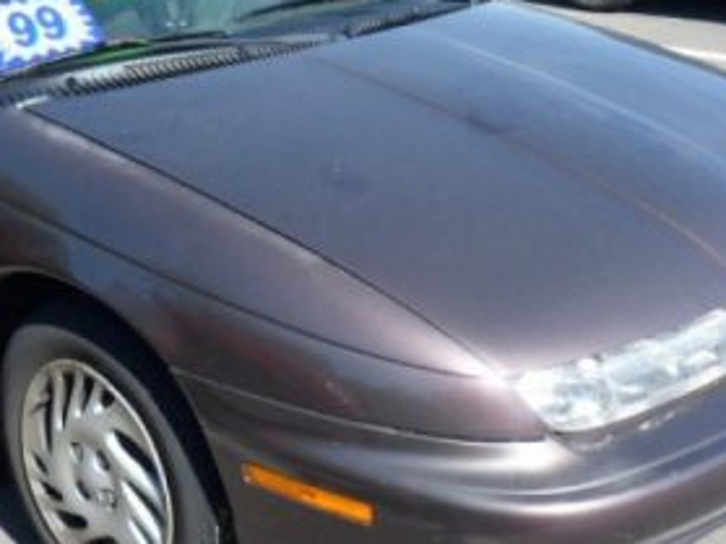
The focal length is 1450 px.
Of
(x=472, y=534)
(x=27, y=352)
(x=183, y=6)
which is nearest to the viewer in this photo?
(x=472, y=534)

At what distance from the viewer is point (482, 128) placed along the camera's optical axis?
122 inches

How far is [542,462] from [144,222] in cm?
87

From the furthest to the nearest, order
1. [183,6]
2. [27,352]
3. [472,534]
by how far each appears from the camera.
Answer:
[183,6] > [27,352] > [472,534]

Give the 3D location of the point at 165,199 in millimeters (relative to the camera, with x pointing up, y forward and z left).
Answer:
(140, 2762, 380)

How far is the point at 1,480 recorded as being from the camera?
3621mm

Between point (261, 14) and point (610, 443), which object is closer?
point (610, 443)

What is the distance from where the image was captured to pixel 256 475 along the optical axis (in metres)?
2.59

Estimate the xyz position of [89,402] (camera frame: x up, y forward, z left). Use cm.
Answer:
(-26, 291, 55)

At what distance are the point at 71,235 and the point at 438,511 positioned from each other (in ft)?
3.00

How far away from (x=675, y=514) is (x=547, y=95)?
3.64ft

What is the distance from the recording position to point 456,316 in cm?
252

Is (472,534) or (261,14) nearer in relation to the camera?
(472,534)

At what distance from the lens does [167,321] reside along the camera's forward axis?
2.63 meters

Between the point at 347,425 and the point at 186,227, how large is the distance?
19.9 inches

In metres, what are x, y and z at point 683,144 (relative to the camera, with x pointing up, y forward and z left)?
(0.27, 3.17, -0.68)

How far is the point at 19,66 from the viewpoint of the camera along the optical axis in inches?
126

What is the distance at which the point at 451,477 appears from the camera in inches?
96.5

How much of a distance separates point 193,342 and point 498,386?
1.81 feet

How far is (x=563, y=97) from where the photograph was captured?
3316 millimetres

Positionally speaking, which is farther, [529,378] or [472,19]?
[472,19]

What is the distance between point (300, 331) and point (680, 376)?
681 mm

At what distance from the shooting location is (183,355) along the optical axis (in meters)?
2.62
